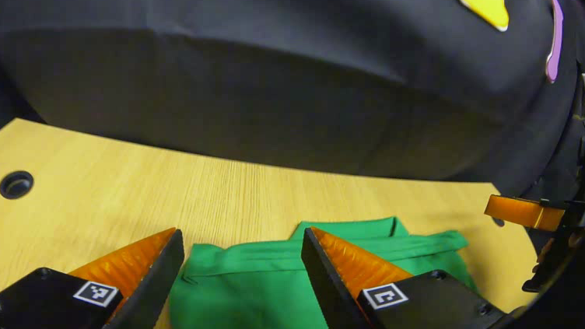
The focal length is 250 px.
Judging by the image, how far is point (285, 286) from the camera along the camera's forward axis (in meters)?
0.20

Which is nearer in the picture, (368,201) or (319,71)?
(319,71)

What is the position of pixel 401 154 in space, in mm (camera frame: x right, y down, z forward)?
(174, -14, 372)

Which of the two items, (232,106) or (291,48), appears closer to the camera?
(291,48)

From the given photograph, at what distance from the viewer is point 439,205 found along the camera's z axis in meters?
0.38

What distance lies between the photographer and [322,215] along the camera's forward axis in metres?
0.30

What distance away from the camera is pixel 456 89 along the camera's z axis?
0.30 metres

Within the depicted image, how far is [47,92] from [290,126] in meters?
0.35

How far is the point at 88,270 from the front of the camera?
2.96 inches

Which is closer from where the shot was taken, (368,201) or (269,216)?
(269,216)

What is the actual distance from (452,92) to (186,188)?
39.1 centimetres

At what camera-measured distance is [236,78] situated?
0.25m

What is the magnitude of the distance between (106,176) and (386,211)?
366 millimetres

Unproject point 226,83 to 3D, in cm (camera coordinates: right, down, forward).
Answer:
(-7.1, -10.2, 25.5)

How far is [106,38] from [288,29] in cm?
20.8

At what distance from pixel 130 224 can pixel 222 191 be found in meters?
0.12

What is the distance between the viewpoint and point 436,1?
0.21 metres

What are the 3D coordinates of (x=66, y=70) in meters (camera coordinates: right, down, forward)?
(-0.283, -0.129, 0.195)

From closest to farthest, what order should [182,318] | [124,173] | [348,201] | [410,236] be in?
[182,318], [124,173], [410,236], [348,201]

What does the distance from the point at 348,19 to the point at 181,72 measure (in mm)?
197

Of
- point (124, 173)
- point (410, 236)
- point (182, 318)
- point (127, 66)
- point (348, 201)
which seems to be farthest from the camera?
point (348, 201)

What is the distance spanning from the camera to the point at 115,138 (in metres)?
0.28

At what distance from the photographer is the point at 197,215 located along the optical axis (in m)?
0.24
